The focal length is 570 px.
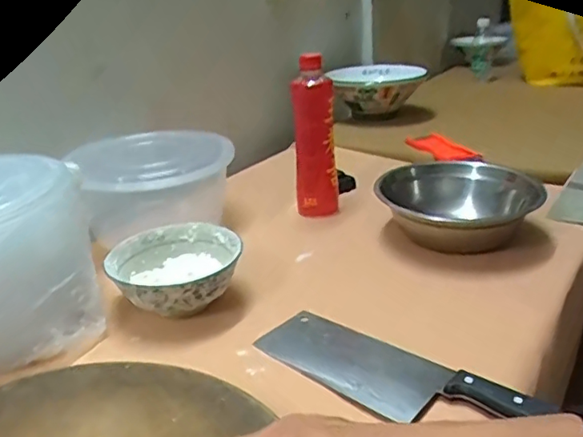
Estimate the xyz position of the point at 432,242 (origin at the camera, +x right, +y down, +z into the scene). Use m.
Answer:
(0.177, 0.031, 0.713)

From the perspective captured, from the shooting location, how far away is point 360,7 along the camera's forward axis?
1.372 meters

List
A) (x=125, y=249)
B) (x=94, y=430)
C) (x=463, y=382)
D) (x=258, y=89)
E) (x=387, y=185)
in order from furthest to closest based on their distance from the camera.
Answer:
(x=258, y=89), (x=387, y=185), (x=125, y=249), (x=463, y=382), (x=94, y=430)

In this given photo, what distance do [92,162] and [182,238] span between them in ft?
0.689

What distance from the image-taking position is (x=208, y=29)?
1183mm

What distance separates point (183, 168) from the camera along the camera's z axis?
0.808 m

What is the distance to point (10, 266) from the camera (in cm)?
51.1

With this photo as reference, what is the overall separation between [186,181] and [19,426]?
16.73 inches

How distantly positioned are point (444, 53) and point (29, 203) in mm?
1548

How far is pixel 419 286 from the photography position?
708 mm

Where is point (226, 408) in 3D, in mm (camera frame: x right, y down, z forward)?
(-50, 145, 431)

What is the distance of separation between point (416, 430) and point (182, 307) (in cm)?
36.2

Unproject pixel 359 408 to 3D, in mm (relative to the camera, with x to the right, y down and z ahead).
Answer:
(57, 159, 475)

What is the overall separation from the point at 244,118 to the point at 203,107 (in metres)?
0.109

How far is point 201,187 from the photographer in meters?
0.800

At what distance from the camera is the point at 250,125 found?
127.8 centimetres

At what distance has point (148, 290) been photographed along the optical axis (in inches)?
22.48

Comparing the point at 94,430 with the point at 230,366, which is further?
the point at 230,366

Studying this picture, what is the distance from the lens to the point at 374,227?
772mm

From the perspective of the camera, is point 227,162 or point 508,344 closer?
point 508,344

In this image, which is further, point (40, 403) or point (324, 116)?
point (324, 116)

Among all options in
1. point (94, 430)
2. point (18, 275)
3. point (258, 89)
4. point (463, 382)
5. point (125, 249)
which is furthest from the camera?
point (258, 89)

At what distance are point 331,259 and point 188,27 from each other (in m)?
0.692
